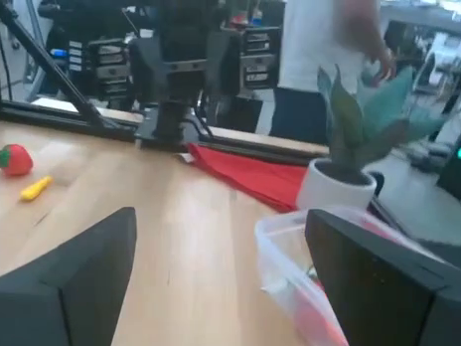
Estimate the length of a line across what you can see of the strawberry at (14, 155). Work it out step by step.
Actual size ≈ 4.4 cm
Edge pixels: (14, 144), (14, 175)
Size in the image = 175 - 144 = 31 px
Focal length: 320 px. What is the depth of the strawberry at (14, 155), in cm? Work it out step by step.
Depth = focal length · actual size / size in the image = 320 · 4.4 / 31 = 45.4 cm
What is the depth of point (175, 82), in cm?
31.9
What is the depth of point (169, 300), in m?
0.32
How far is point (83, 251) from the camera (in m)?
0.07
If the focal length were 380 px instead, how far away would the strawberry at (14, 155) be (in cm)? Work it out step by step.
Depth = focal length · actual size / size in the image = 380 · 4.4 / 31 = 53.9 cm
